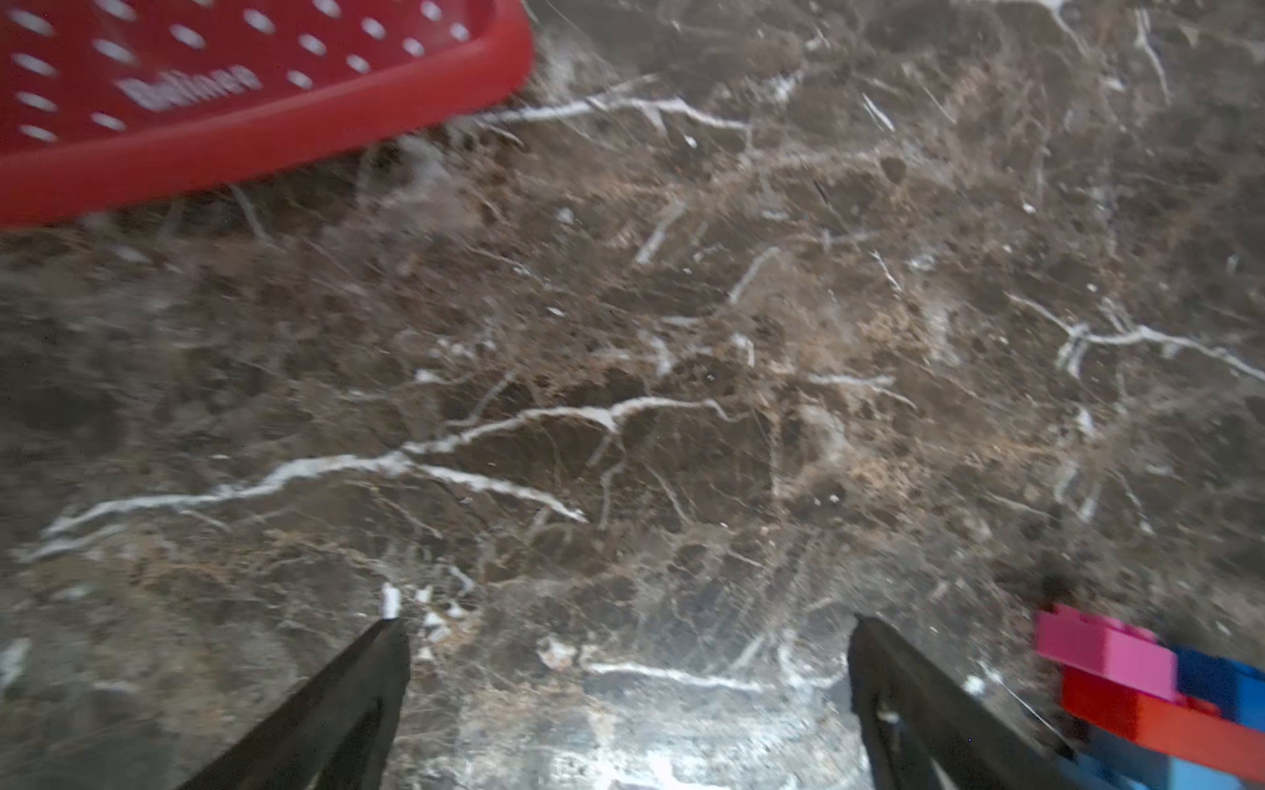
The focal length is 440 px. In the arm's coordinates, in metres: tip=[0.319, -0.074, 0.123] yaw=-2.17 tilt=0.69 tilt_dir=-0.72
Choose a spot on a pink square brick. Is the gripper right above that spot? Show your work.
Pink square brick: pixel (1091, 643)
Where the gripper would land: (604, 569)
Error right in the image ~ 0.216 m
Error up in the image ~ -0.031 m
Image right, in the arm's axes = (cos(yaw), sin(yaw)) = (cos(-2.17), sin(-2.17)) = (-0.564, -0.826)
Image up, in the arm's axes = (-sin(yaw), cos(yaw)) = (0.826, -0.564)
Move = error right * image right + error up * image up = 0.216 * (-0.564, -0.826) + (-0.031) * (0.826, -0.564) = (-0.147, -0.161) m
Goal = tip + move = (0.319, -0.074) + (-0.147, -0.161) = (0.172, -0.235) m
Distance to move = sqrt((-0.147)**2 + (-0.161)**2) = 0.218 m
Lined up (within 0.02 m)? 0.218 >= 0.02, so no
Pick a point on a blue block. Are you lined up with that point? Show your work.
Blue block: pixel (1144, 761)
Where the gripper would land: (604, 569)
Error right in the image ~ 0.241 m
Error up in the image ~ -0.079 m
Image right, in the arm's axes = (cos(yaw), sin(yaw)) = (cos(-2.17), sin(-2.17)) = (-0.564, -0.826)
Image up, in the arm's axes = (-sin(yaw), cos(yaw)) = (0.826, -0.564)
Move = error right * image right + error up * image up = 0.241 * (-0.564, -0.826) + (-0.079) * (0.826, -0.564) = (-0.201, -0.155) m
Goal = tip + move = (0.319, -0.074) + (-0.201, -0.155) = (0.118, -0.229) m
Distance to move = sqrt((-0.201)**2 + (-0.155)**2) = 0.254 m
Lined up (within 0.02 m)? 0.254 >= 0.02, so no
